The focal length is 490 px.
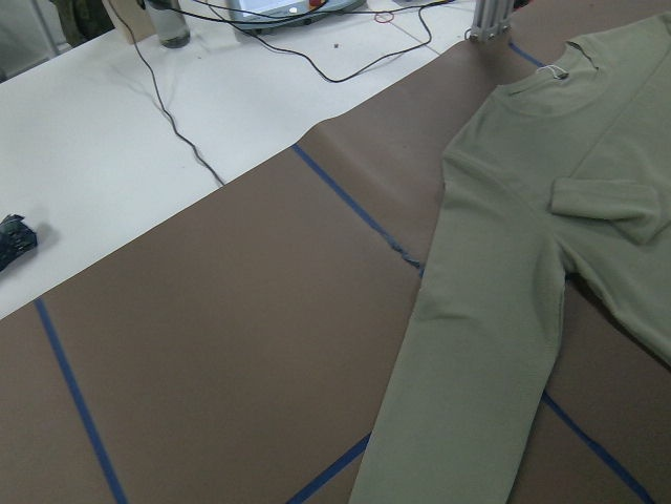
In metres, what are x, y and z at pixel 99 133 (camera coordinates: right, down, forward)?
(-0.410, -0.209, 0.843)

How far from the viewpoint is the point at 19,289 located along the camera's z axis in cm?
65.3

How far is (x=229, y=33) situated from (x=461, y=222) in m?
0.63

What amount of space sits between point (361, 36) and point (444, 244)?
20.10 inches

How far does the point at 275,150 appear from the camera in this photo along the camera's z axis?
762 millimetres

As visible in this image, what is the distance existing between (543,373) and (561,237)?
0.556 ft

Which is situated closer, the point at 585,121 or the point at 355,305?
the point at 355,305

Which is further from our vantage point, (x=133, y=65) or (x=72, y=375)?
(x=133, y=65)

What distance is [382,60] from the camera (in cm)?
86.2

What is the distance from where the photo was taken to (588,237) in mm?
577

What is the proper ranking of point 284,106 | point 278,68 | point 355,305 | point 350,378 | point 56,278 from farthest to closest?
point 278,68 > point 284,106 > point 56,278 > point 355,305 > point 350,378

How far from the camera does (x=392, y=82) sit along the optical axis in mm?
826

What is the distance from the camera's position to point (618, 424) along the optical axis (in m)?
0.48

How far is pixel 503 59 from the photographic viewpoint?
0.77 meters

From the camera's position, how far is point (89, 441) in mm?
503

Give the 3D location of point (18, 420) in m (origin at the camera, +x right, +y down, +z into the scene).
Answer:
(-0.340, 0.177, 0.519)

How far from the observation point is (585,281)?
0.56 metres

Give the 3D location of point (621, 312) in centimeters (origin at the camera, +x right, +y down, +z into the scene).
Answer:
(31.3, 6.3, 53.4)

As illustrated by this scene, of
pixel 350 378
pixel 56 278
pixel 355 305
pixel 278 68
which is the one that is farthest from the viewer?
pixel 278 68

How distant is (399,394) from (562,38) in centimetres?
64.6

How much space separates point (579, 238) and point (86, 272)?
0.60 meters

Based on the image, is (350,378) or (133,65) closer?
(350,378)
